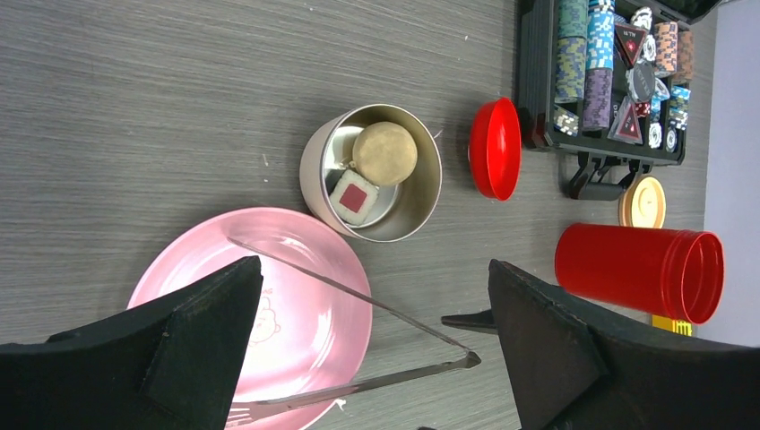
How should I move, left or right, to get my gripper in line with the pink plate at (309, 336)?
Compared with the jaws, the pink plate at (309, 336) is off to the left.
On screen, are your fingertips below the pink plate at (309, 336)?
No.
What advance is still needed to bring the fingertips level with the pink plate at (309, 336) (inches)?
Depth-wise, along the approach, the pink plate at (309, 336) lies in front of the fingers by 2.5 inches.
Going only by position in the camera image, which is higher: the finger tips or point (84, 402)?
The finger tips are higher in the camera image.
